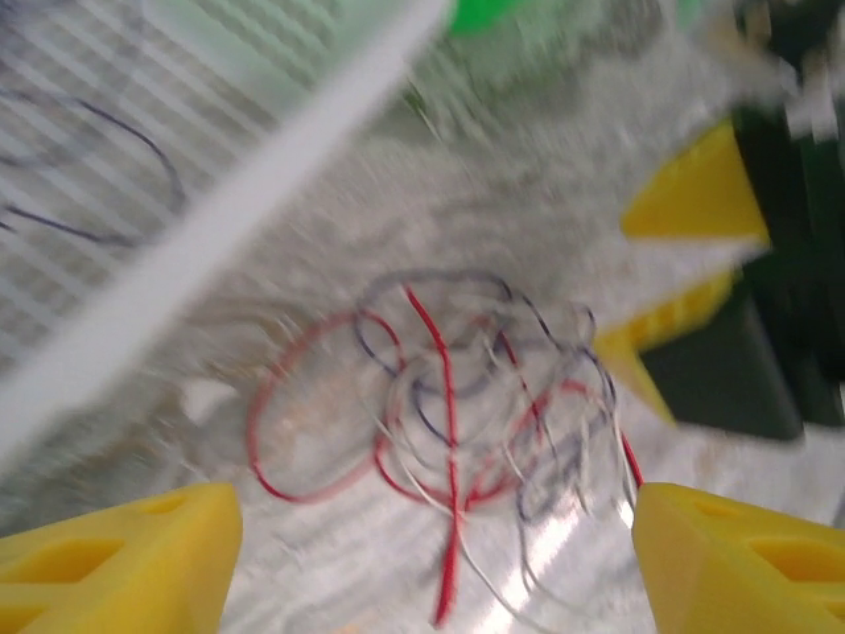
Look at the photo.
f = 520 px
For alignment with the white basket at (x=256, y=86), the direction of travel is left.
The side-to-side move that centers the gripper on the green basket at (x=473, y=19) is 2.2 centimeters right.
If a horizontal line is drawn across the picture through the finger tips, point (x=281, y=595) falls below it.
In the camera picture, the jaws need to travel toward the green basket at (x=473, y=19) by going up.
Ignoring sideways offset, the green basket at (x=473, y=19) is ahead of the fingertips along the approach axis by 28.6 centimeters.
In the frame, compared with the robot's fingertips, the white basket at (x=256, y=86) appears higher.
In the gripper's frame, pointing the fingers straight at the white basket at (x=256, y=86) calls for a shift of 9.2 centimeters left and 6.5 centimeters up.
